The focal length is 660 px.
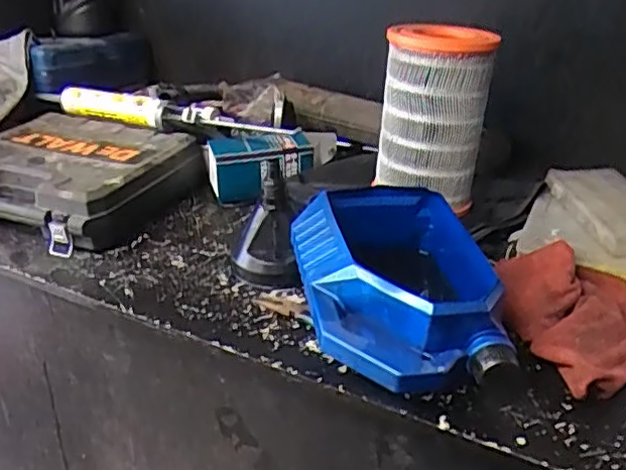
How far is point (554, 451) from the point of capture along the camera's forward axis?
2.139 ft

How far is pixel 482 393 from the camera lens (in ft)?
2.351

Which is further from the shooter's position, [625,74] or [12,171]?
[625,74]

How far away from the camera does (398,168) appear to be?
1031 mm

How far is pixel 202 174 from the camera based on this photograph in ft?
3.770

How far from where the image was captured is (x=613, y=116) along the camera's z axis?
3.709 ft

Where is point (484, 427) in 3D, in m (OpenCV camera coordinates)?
(0.172, 0.193, 0.670)

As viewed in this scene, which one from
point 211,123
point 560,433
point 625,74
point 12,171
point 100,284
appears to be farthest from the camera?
point 211,123

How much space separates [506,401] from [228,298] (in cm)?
37.6

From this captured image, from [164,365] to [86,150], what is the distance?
396mm

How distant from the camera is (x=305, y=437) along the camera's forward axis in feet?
2.749

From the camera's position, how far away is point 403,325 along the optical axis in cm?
67.8

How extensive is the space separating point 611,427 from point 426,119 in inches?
19.97

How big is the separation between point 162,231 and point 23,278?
22.1 cm

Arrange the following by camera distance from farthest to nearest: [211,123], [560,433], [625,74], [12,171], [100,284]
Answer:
[211,123] → [625,74] → [12,171] → [100,284] → [560,433]

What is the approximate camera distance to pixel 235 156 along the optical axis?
115.0cm

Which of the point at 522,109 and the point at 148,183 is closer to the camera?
the point at 148,183

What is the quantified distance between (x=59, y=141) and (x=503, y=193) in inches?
29.29

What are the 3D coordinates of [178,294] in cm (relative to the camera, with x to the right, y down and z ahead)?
(-18.0, 7.9, 88.1)

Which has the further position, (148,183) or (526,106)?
(526,106)

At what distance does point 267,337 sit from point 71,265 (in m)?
0.338

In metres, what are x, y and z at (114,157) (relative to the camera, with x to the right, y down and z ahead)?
(-0.323, -0.125, 1.066)

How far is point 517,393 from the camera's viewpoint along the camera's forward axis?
0.721 m
